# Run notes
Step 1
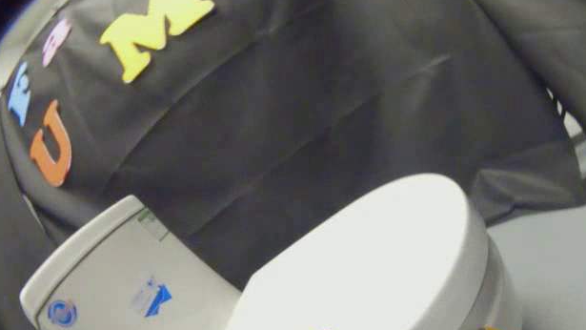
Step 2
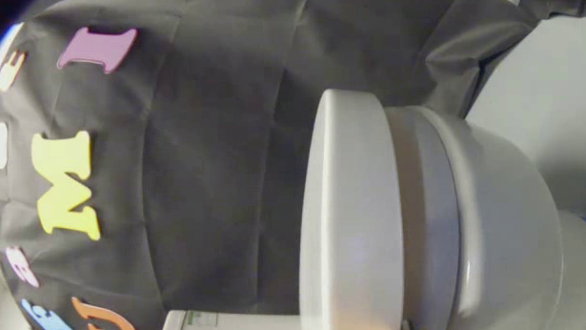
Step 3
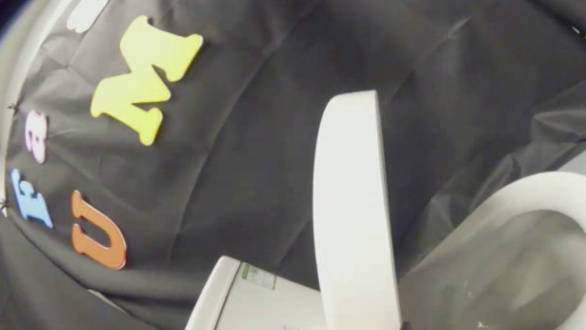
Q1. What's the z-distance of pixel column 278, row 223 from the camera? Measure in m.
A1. Approx. 1.033m.

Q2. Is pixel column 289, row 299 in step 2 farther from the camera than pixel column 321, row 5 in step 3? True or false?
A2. True.

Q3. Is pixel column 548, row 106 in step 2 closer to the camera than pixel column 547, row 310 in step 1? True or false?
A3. False.

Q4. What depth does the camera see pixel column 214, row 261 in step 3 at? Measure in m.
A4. Approx. 1.083m.

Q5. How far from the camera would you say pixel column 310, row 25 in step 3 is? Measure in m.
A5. Approx. 0.843m.

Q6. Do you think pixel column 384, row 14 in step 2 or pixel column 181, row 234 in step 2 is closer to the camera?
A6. Pixel column 384, row 14 in step 2.

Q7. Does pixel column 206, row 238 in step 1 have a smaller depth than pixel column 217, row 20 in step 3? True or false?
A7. False.

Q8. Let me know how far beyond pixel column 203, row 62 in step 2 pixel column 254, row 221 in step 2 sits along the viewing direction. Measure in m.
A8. Approx. 0.138m.

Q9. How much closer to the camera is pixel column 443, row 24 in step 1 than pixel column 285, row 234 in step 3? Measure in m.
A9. 0.307m.

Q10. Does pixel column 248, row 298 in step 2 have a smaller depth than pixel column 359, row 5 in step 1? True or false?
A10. False.

